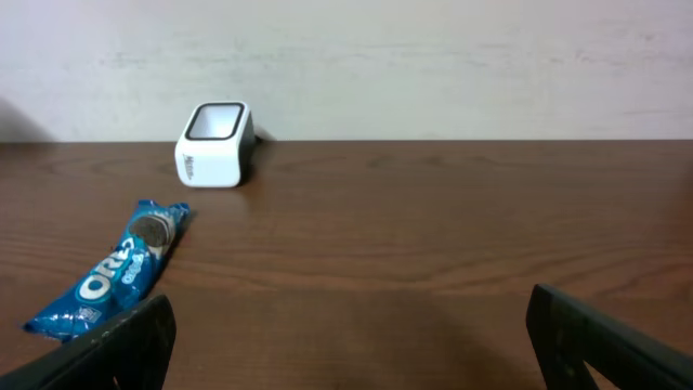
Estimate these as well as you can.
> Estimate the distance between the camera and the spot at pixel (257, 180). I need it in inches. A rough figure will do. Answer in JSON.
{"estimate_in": 20}
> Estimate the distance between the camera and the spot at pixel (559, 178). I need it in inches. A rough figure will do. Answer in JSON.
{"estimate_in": 19}
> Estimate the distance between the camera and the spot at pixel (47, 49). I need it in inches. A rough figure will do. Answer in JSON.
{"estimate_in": 22}
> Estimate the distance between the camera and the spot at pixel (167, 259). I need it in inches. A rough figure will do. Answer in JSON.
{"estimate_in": 14}
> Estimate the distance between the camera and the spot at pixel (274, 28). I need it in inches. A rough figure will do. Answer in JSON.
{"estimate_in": 21}
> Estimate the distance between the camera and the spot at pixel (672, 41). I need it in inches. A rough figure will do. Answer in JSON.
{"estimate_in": 20}
